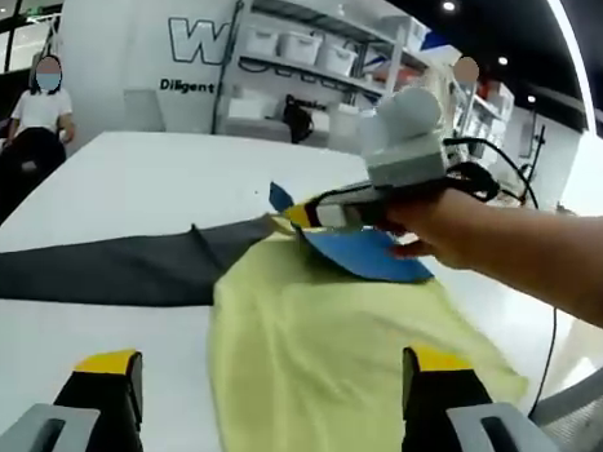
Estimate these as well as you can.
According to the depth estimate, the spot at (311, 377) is 8.3 inches from the camera.
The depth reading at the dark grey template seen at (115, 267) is 10.0 inches.
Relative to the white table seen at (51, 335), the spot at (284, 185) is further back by 19.2 inches.
